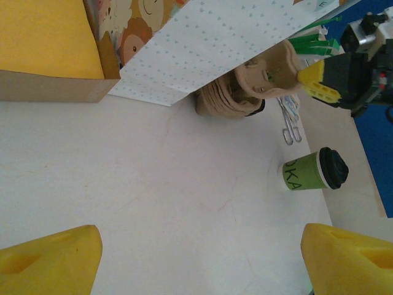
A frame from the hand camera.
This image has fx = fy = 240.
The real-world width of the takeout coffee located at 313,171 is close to 0.075 metres.
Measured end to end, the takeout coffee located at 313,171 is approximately 0.128 metres.
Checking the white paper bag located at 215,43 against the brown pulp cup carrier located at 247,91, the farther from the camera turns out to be the brown pulp cup carrier.
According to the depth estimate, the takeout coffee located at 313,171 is 0.483 metres from the camera.
